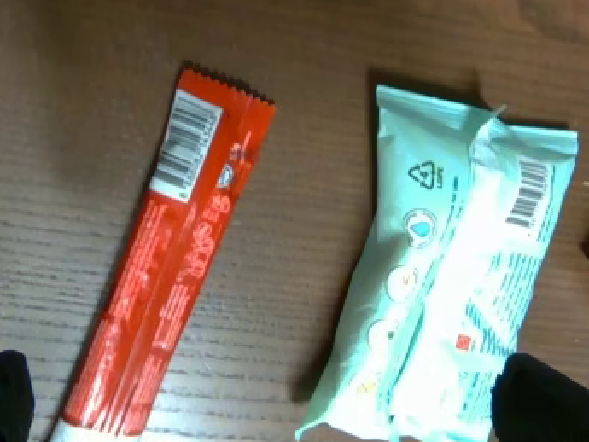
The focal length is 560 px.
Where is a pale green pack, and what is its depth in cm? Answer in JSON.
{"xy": [477, 173], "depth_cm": 18.4}
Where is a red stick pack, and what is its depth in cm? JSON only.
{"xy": [222, 113], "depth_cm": 18.1}
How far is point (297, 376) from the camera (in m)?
0.210
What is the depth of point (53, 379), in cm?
19.1
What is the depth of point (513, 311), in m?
0.203
